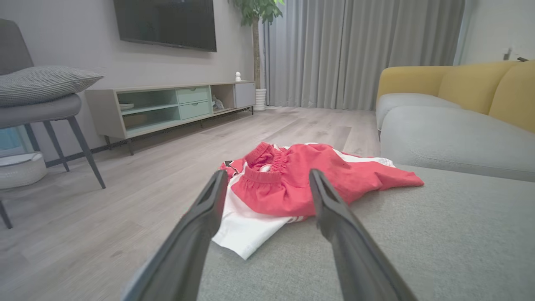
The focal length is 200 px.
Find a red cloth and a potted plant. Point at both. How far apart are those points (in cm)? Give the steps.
Red cloth: pixel (273, 191), depth ≈ 29.7 cm
Potted plant: pixel (262, 11), depth ≈ 294.5 cm
Gap in the image plane ≈ 225.3 cm
Depth gap = 294.5 - 29.7 = 264.8 cm
Distance = √(gap in the image plane² + depth gap²) = √(225.3² + 264.8²) = 347.7 cm
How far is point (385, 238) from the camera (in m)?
0.24
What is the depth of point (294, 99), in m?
3.94
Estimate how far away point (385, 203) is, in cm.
30.7
